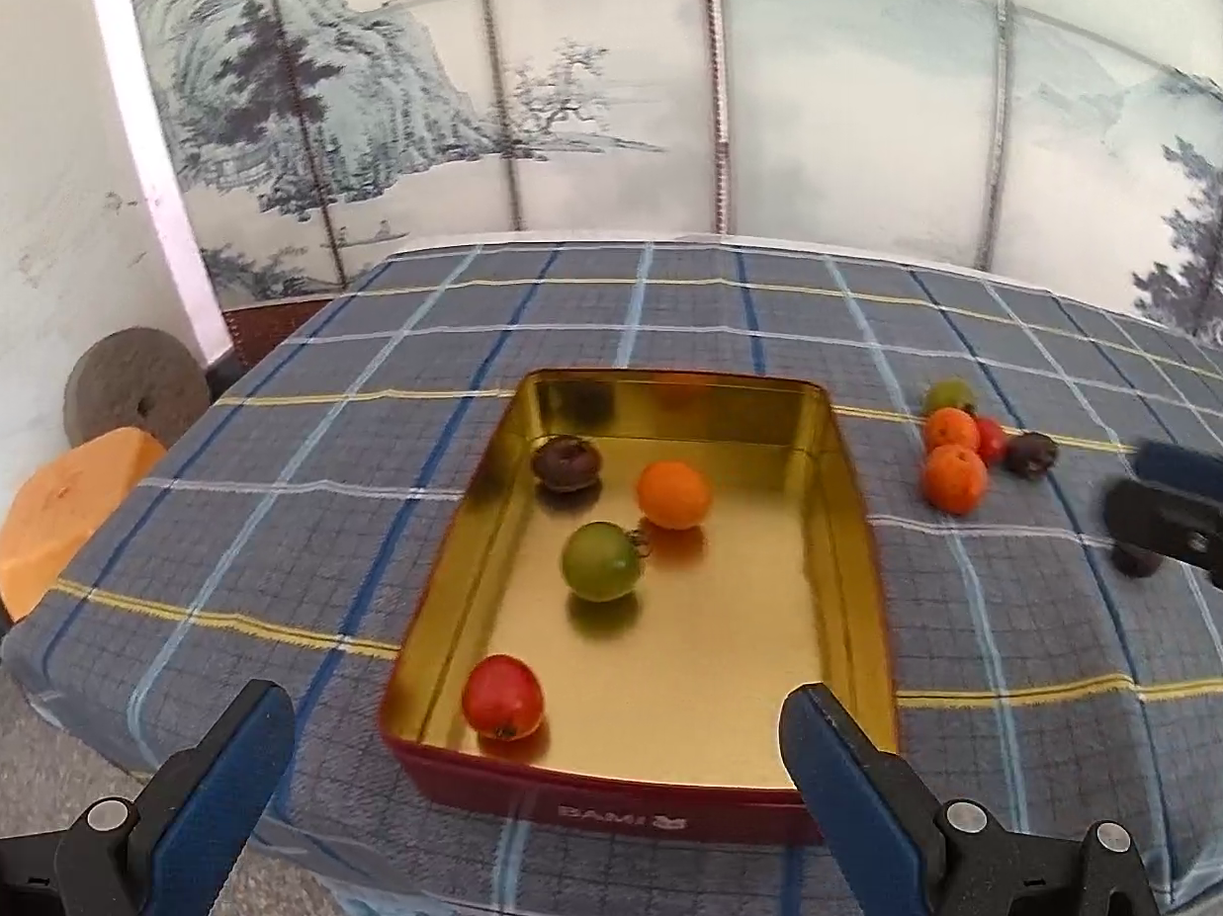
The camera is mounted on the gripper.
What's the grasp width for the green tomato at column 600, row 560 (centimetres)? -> 3.6 centimetres
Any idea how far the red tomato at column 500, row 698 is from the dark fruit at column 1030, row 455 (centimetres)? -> 34.5 centimetres
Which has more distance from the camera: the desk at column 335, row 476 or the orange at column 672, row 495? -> The desk
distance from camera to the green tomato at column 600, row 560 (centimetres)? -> 25.9 centimetres
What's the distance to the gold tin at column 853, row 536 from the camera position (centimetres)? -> 24.3 centimetres
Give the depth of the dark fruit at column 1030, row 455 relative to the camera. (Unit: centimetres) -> 28.5 centimetres
